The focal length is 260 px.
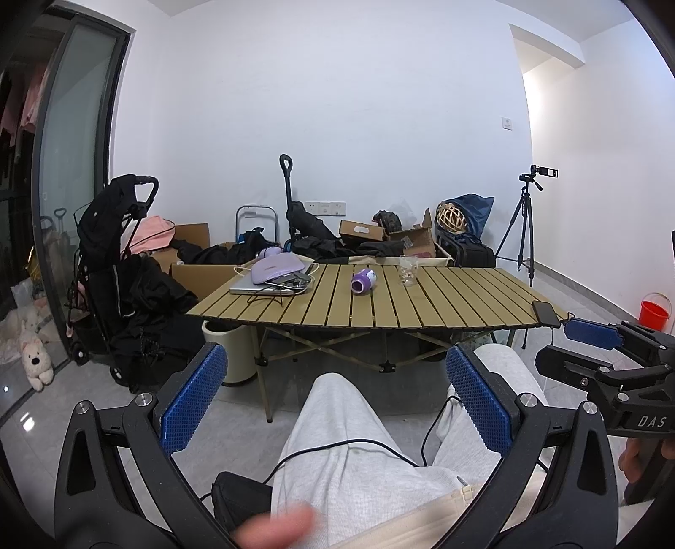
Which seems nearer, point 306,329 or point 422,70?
point 306,329

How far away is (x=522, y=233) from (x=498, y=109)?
910 millimetres

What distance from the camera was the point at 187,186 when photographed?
5.217 feet

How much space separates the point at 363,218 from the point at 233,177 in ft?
2.949

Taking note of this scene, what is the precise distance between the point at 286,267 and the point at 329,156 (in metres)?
0.954

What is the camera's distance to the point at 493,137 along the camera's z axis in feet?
4.493

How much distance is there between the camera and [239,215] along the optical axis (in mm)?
1627

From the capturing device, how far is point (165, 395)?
68 mm

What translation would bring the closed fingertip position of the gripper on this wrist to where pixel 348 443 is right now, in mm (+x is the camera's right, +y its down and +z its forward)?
(17, 188, 149)

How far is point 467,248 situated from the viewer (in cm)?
112.0

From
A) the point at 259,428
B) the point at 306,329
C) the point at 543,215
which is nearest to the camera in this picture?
the point at 306,329

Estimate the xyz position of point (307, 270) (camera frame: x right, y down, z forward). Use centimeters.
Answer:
(-10.5, 0.5, 96.7)

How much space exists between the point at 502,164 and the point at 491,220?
409 mm

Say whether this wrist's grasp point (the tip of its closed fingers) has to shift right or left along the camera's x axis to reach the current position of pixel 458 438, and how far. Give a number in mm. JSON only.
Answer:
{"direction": "right", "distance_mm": 179}

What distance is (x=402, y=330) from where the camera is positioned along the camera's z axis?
589mm

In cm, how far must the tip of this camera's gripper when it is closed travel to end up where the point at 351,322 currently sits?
50.3

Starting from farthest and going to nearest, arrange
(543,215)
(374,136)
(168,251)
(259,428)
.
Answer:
(543,215), (374,136), (168,251), (259,428)

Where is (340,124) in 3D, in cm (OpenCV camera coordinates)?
(2.9, -90.1, 144.6)

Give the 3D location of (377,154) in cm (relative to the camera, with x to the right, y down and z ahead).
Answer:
(25.7, -70.4, 147.7)

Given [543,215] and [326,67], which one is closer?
[326,67]

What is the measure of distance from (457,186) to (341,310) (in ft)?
4.189

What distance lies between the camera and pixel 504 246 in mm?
1494

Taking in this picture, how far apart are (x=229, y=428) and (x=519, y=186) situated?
2.170m

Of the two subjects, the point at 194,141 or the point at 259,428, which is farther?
the point at 194,141

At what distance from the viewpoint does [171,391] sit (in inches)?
2.79

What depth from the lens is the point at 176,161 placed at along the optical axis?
1.543m

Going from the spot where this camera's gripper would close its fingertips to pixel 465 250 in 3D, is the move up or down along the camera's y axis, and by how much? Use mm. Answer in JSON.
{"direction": "up", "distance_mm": 119}
